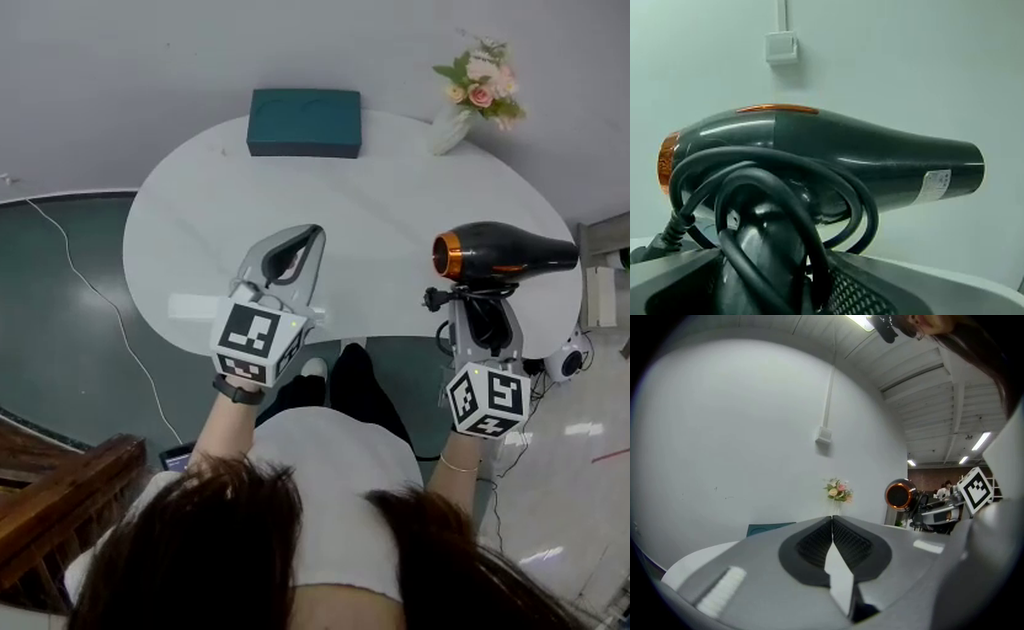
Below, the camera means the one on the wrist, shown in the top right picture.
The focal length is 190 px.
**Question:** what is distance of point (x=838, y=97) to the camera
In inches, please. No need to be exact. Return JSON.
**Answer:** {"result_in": 20}

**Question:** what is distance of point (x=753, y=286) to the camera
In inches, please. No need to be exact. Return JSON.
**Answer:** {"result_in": 3}

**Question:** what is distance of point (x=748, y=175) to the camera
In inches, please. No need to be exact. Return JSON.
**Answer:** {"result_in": 4}

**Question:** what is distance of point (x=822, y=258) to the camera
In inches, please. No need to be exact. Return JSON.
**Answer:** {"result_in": 4}

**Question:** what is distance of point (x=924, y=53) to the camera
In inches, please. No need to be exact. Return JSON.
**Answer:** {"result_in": 20}

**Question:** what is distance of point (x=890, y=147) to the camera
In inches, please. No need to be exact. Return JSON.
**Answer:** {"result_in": 5}

